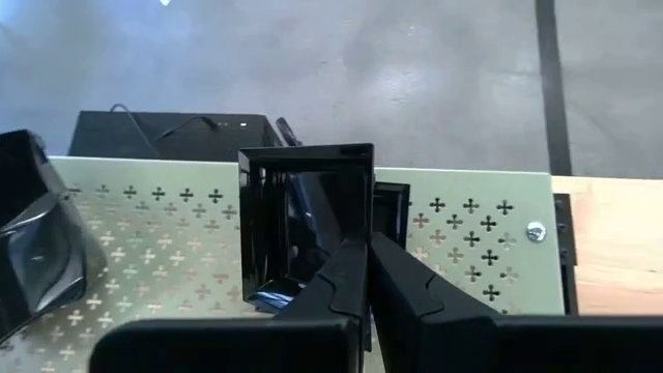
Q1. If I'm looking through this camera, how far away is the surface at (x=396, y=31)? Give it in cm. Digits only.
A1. 135.4

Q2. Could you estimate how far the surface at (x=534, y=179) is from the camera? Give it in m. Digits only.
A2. 0.162

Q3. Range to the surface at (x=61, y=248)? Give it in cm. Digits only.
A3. 14.4

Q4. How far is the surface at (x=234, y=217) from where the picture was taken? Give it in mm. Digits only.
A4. 170

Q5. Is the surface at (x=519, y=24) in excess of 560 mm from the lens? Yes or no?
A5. Yes.

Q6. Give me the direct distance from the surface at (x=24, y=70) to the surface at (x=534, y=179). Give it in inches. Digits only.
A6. 81.0

